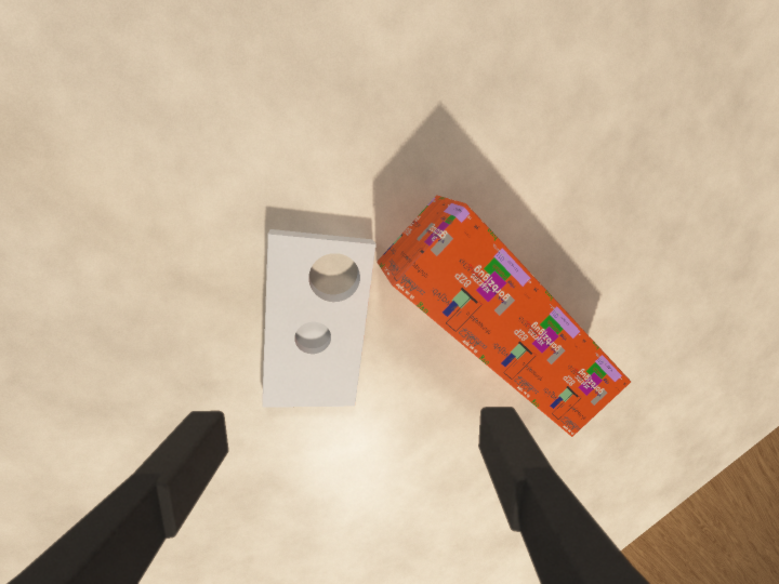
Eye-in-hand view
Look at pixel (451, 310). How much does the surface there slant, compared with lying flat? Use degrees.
0 deg.
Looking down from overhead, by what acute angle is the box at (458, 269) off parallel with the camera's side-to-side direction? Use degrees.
43 deg.
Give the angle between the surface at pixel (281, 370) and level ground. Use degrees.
0 deg.
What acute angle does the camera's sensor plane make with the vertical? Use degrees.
67 deg.
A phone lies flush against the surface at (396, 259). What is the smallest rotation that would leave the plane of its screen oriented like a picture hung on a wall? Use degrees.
0 deg.
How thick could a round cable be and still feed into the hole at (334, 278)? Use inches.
1.5 inches.
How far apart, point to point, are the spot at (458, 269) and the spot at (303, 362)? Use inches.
5.7 inches.
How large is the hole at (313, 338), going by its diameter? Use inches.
1.1 inches.
